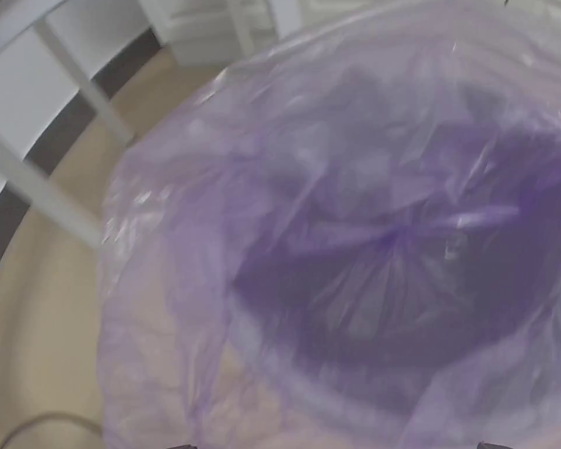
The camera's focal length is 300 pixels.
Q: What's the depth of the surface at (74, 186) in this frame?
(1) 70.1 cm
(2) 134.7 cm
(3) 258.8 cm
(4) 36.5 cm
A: (1)
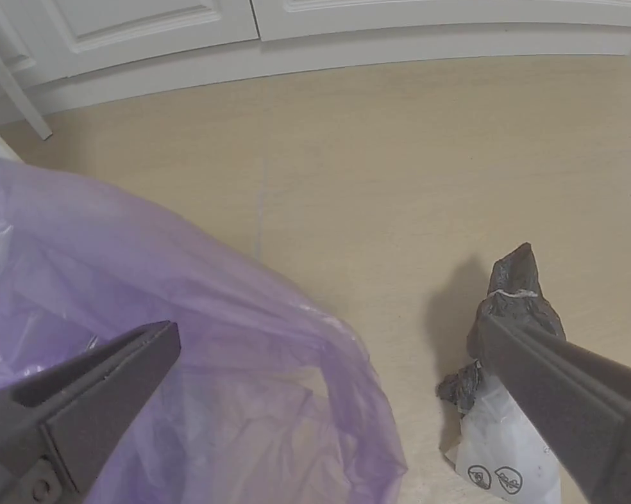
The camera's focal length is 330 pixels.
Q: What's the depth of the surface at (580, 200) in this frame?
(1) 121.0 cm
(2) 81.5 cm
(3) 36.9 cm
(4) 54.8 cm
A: (3)
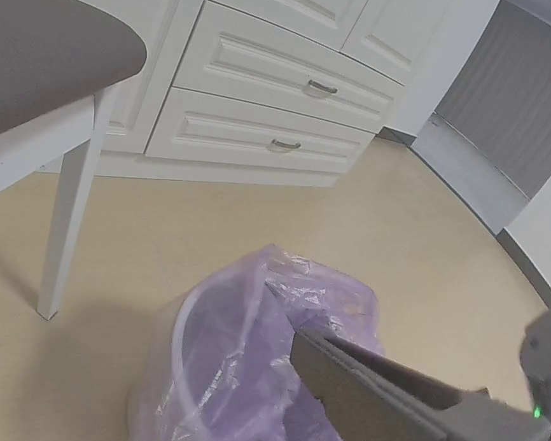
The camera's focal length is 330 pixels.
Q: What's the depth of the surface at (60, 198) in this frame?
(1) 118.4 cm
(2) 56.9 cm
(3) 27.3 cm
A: (3)
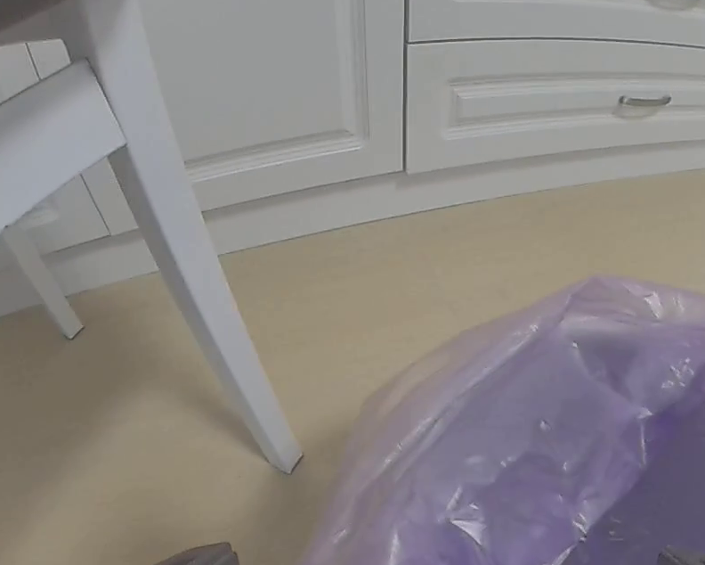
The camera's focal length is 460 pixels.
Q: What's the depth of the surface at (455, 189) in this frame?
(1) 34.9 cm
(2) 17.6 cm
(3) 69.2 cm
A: (3)
